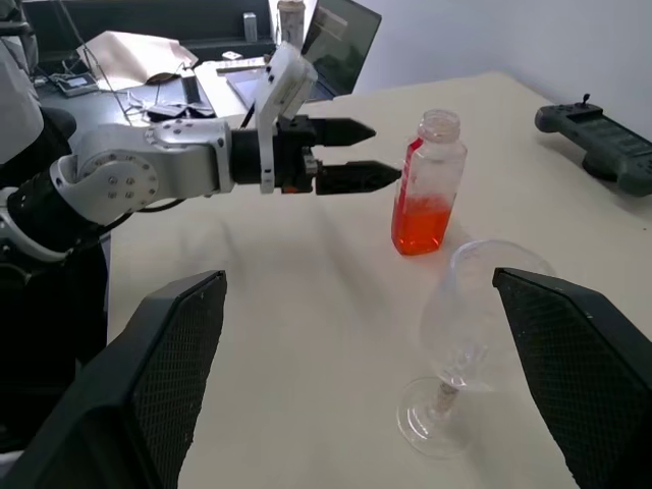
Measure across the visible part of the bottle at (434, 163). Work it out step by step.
Actual size: about 15.4 cm
Edge pixels: (410, 254), (448, 111)
Size in the image = sqrt((448 - 410)^2 + (254 - 111)^2) = 148 px
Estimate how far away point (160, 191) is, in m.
0.315
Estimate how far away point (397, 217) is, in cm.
42.7
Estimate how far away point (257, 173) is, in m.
0.329
